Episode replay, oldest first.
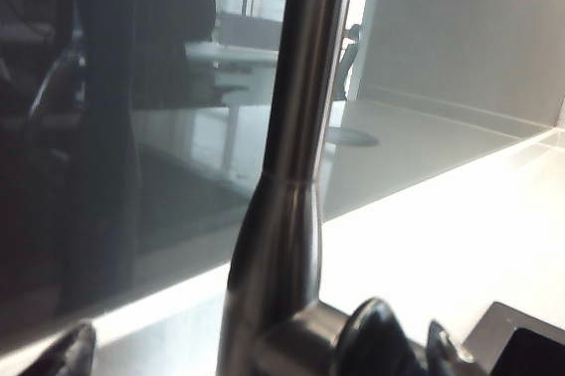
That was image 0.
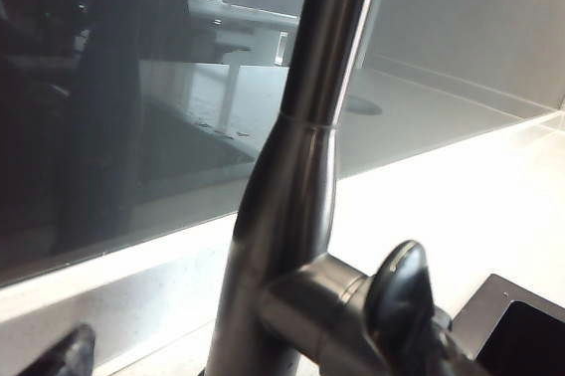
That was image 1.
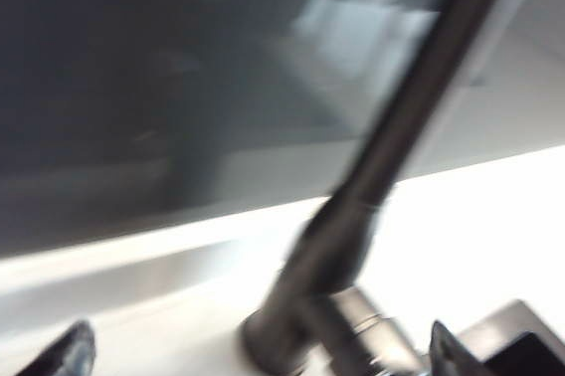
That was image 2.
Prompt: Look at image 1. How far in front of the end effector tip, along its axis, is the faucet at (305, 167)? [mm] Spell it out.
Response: Eighty-one millimetres.

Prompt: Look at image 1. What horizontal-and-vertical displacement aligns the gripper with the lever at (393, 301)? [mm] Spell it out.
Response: Twenty-eight millimetres to the right; eight millimetres up.

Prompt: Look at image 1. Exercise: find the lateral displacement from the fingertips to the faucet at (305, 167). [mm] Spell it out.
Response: Ten millimetres to the right.

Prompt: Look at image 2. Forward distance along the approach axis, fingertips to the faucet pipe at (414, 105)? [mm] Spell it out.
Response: Ninety-eight millimetres.

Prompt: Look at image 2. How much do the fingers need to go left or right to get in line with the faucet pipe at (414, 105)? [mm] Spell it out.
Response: Fifty-one millimetres to the right.

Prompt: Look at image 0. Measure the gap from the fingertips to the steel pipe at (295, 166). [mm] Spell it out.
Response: Eighty-nine millimetres.

